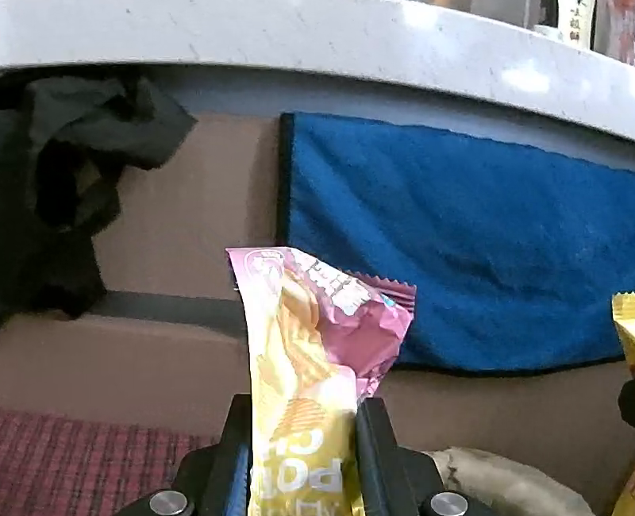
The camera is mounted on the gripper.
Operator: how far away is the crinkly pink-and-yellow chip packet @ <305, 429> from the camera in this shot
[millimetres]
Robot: Looks like 107 mm.
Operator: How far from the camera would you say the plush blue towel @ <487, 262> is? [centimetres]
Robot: 31.9 cm.
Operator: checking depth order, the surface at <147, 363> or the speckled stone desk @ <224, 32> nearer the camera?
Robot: I'd say the speckled stone desk @ <224, 32>.
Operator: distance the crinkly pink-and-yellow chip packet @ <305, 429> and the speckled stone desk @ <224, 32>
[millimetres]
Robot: Close to 228 mm.
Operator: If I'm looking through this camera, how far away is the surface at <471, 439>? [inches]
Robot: It's 15.2 in away.
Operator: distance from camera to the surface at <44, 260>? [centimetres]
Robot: Maybe 27.1 cm.
